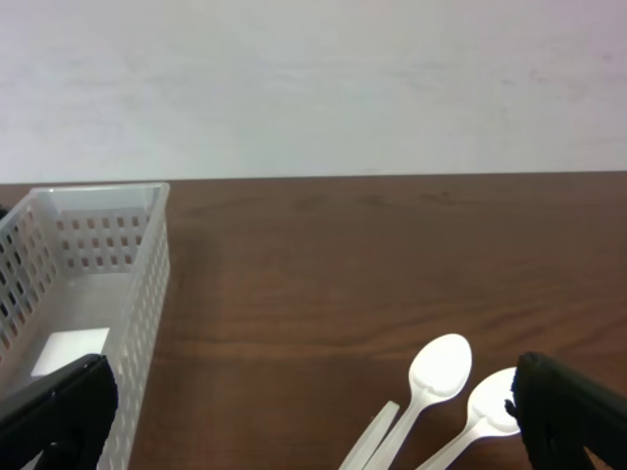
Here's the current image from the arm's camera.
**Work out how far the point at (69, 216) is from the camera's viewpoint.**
Approx. 382 millimeters

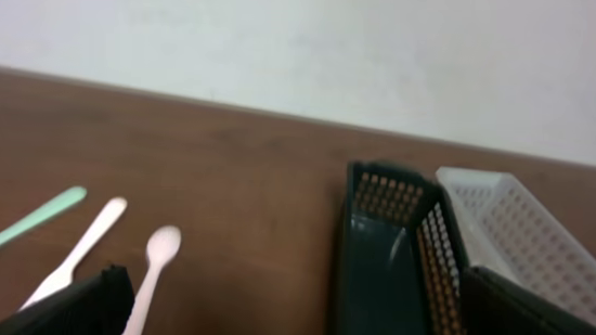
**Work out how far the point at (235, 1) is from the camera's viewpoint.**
Approx. 532 millimeters

